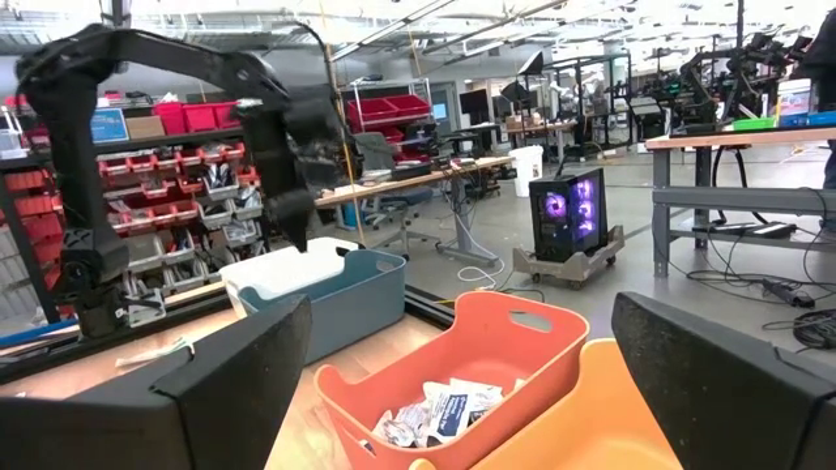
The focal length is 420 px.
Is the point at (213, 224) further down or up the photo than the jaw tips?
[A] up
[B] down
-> A
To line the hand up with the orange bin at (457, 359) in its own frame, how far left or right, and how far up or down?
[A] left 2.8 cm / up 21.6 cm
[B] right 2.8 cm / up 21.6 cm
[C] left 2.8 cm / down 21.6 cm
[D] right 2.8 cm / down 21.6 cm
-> D
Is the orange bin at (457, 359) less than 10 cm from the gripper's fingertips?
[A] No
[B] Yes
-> A
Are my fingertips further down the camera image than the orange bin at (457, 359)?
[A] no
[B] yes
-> A
